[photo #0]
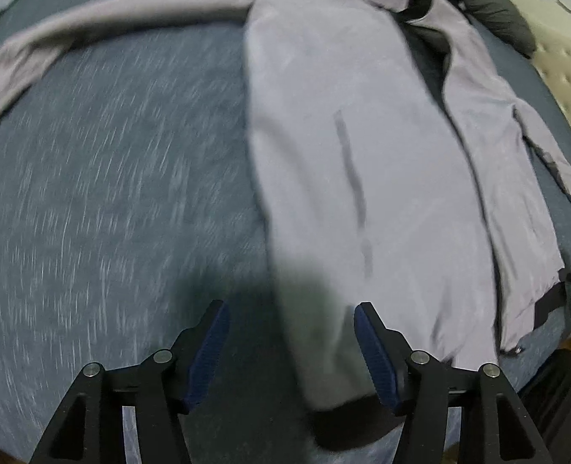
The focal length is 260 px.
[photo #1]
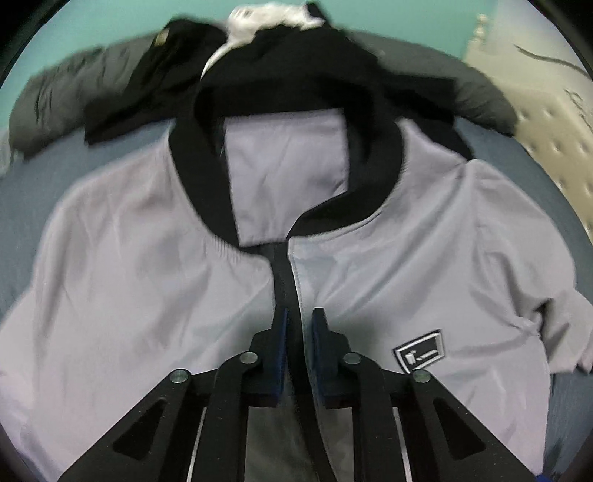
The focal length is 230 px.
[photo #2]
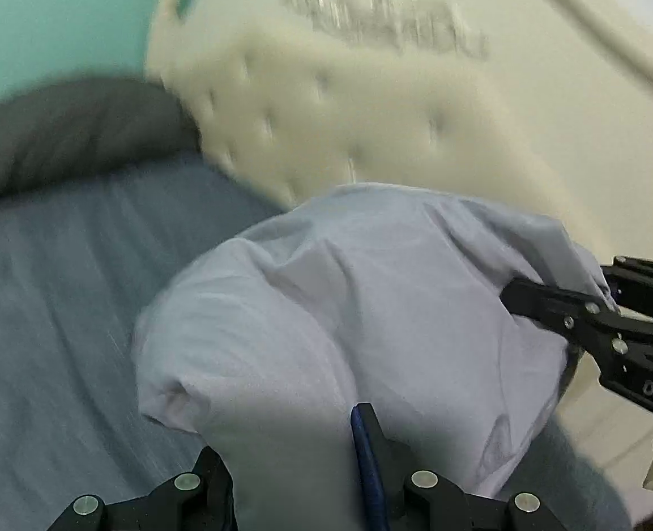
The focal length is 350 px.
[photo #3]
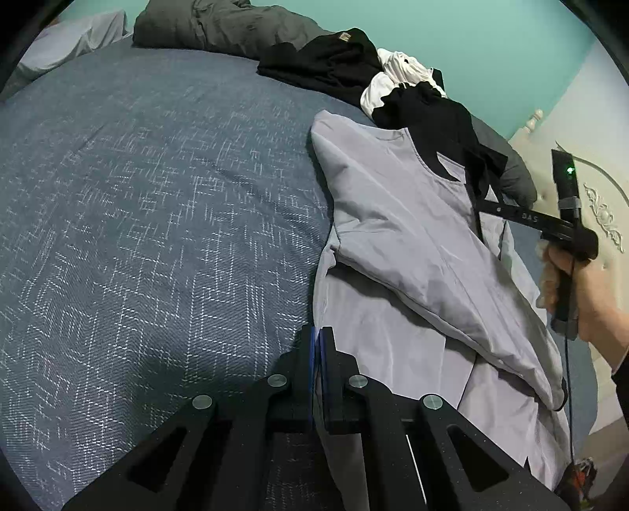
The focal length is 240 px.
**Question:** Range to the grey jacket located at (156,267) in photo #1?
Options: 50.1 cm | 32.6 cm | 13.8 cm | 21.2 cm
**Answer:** 13.8 cm

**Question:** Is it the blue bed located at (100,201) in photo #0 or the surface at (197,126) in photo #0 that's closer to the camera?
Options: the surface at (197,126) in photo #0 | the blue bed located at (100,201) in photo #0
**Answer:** the blue bed located at (100,201) in photo #0

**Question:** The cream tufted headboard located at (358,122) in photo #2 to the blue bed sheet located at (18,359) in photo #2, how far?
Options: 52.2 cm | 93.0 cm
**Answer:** 52.2 cm

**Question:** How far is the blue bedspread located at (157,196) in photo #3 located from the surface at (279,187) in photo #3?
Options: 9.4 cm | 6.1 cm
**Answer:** 9.4 cm

